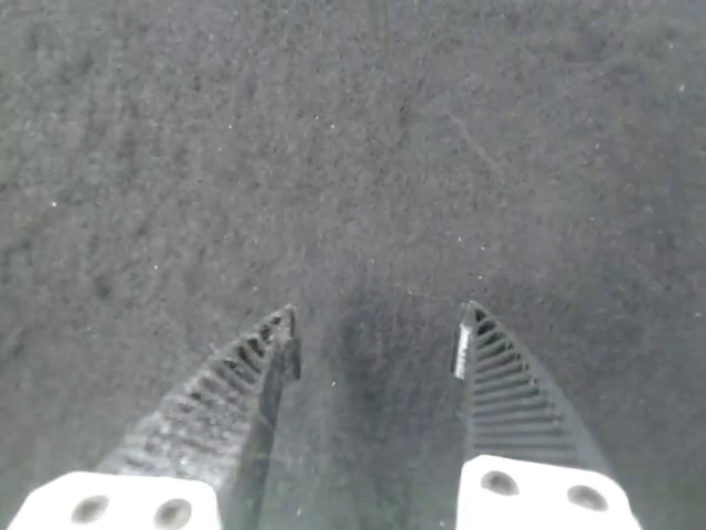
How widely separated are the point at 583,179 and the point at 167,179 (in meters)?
0.12

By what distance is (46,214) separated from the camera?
0.15m

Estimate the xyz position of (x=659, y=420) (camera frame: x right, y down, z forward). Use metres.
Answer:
(0.084, 0.044, 0.135)

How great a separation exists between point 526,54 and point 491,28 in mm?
14

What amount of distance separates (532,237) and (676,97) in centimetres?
6.2

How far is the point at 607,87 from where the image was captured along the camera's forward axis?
0.15m

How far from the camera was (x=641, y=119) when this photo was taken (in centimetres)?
14.9

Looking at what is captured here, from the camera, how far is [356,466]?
0.450 feet

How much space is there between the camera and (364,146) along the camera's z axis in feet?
0.50

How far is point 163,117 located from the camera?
0.518 ft

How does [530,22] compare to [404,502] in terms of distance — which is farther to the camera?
[530,22]

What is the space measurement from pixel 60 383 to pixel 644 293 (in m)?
0.17

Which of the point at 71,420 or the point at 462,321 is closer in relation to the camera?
the point at 462,321

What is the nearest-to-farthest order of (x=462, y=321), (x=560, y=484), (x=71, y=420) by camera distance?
(x=560, y=484) → (x=462, y=321) → (x=71, y=420)

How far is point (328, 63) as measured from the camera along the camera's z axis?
158 millimetres

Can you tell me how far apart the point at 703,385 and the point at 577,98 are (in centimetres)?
8.8

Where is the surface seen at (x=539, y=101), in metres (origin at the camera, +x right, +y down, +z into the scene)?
(0.058, -0.047, 0.152)

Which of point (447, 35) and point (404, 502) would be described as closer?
point (404, 502)

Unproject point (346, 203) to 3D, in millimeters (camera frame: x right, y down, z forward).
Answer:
(0, -16, 150)

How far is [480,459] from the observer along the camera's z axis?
0.263ft

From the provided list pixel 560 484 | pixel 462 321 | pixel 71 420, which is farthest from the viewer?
pixel 71 420

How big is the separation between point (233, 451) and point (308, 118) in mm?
104

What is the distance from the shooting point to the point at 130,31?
16.4 centimetres
